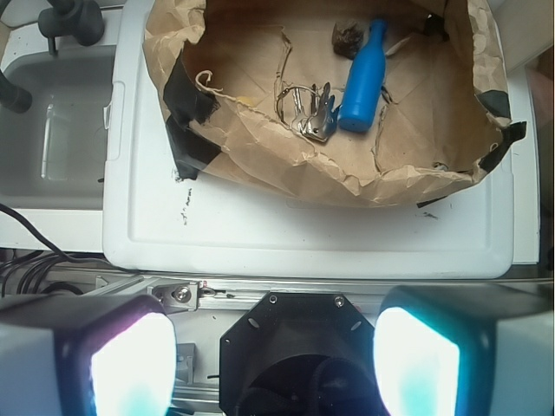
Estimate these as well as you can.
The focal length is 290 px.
1. What's the distance to the point at <368, 80> from the camera position?
257 millimetres
2. At which pixel can you see a white tray, and how far away, in millimetres?
<303, 233>, 276 millimetres
3. I need to know: is the point at <335, 286> over 600 millimetres from the camera?
No
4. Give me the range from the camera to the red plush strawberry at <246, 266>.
No red plush strawberry visible
